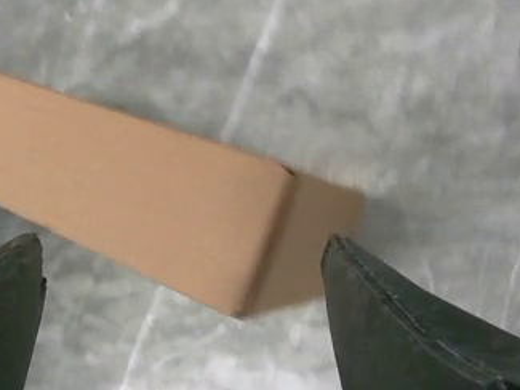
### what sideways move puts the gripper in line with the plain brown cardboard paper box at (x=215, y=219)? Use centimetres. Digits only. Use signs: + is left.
-0.9

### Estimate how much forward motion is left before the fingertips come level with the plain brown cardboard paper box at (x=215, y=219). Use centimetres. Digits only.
3.8

